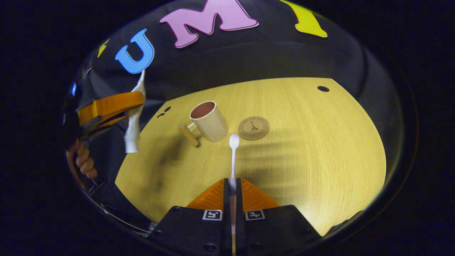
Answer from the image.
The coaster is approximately 0.089 metres in width.
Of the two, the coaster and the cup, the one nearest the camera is the cup.
